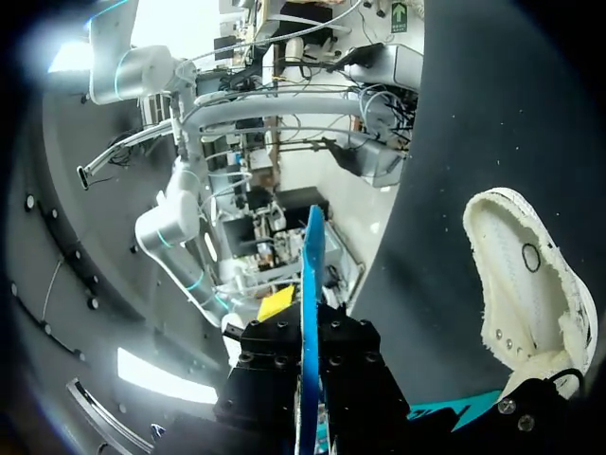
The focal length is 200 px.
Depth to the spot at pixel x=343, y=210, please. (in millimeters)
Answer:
roughly 2003 mm
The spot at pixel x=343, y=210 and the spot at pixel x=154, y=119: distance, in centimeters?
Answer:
roughly 426.8 cm
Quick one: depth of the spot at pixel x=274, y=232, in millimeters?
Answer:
roughly 2289 mm
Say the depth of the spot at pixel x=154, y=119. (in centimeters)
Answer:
roughly 274.5 cm
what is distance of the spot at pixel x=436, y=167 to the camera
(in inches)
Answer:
roughly 8.6 in
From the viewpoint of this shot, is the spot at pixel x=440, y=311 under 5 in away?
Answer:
no
